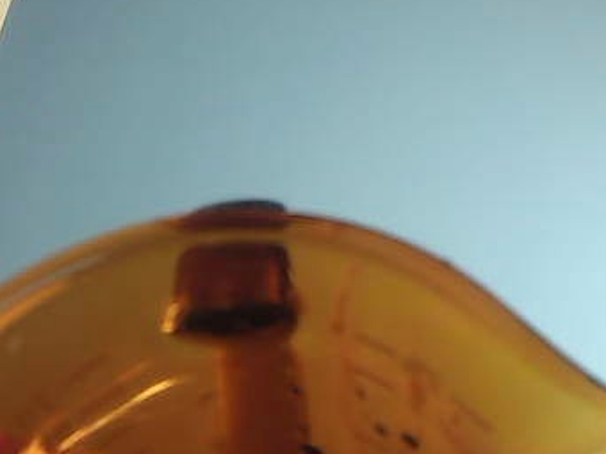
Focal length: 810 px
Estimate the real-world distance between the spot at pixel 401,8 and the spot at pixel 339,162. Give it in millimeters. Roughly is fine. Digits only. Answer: 156
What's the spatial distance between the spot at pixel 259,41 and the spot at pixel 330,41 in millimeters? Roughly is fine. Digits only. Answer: 61
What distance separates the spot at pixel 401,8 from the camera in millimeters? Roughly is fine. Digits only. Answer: 704
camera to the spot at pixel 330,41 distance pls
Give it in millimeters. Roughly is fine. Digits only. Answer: 691
